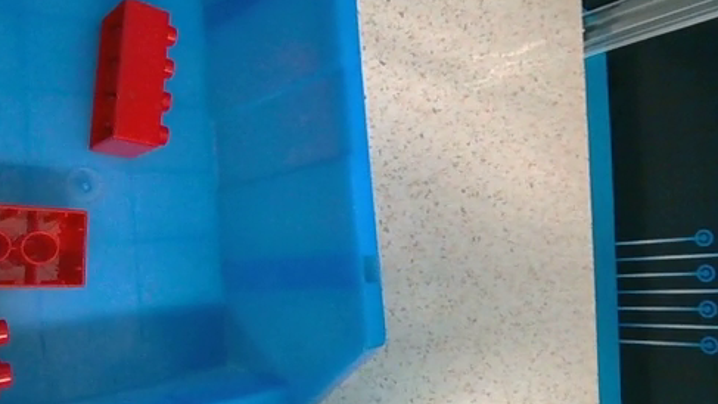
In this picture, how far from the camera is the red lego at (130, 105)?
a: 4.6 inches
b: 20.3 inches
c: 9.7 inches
c

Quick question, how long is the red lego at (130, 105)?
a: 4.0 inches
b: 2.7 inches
b

